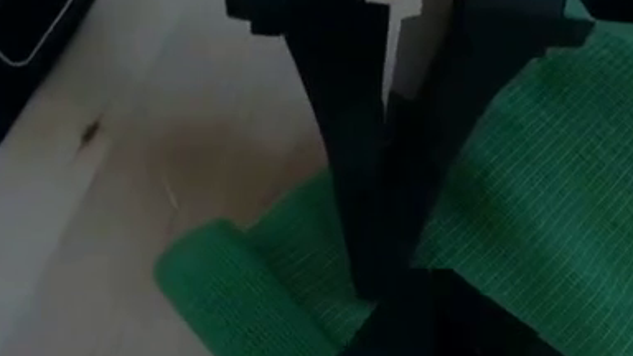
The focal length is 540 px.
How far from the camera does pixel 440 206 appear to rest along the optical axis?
15.0cm

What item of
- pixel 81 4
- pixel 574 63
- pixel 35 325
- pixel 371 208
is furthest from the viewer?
pixel 81 4

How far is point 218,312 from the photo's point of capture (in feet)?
0.454

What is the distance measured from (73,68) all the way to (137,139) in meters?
0.037

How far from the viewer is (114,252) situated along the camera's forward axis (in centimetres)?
15.2

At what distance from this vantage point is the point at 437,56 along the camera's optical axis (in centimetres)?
11.2

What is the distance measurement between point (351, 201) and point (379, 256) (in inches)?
0.65

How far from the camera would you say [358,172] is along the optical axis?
0.394 ft

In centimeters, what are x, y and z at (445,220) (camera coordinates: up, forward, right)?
(-1.2, 14.8, 3.7)

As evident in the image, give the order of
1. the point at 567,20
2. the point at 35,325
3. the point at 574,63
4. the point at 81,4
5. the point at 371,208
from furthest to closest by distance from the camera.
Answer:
the point at 81,4, the point at 574,63, the point at 35,325, the point at 371,208, the point at 567,20

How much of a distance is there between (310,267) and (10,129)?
0.104 meters

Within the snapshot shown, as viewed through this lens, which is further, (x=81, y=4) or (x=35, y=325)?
(x=81, y=4)

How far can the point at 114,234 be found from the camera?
15.5cm

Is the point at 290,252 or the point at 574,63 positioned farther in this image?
the point at 574,63

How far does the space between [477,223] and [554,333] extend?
0.117 ft

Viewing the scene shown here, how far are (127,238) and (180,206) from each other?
0.053 feet

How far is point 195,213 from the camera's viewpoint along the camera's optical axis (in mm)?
157

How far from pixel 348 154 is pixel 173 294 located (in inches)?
2.42

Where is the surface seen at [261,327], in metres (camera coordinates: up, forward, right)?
(-0.037, 0.135, -0.013)

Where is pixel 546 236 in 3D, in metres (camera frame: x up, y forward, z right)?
(-0.016, 0.143, 0.064)

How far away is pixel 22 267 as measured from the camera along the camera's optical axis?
0.152 meters

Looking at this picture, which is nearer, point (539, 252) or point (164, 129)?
point (539, 252)

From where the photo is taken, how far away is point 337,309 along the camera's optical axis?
13.8 centimetres
